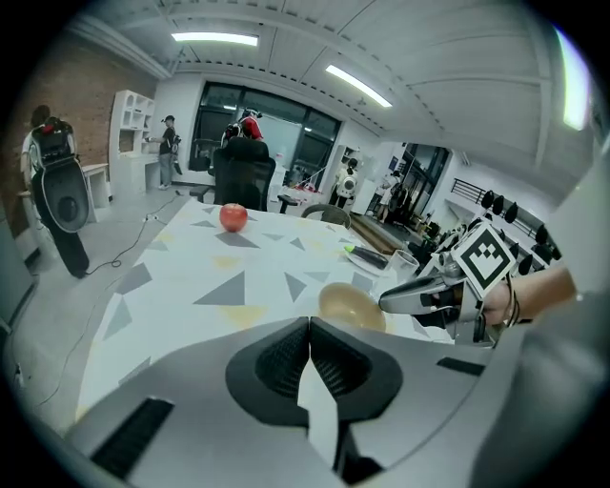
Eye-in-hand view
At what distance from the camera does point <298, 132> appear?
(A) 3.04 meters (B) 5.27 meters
(A) 3.04 meters

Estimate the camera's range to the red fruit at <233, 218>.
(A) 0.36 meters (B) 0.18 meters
(A) 0.36 meters

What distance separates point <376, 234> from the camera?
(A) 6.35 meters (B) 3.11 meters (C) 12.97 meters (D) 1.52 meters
(B) 3.11 meters

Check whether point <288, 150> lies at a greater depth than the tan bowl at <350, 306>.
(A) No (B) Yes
(B) Yes

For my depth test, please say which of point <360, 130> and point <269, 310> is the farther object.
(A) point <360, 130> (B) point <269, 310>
(A) point <360, 130>

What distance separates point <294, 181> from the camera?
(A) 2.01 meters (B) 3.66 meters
(B) 3.66 meters

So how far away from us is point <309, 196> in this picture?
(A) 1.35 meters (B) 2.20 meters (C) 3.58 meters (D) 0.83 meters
(C) 3.58 meters

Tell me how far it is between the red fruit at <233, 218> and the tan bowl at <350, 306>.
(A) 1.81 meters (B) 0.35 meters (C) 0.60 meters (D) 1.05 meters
(B) 0.35 meters

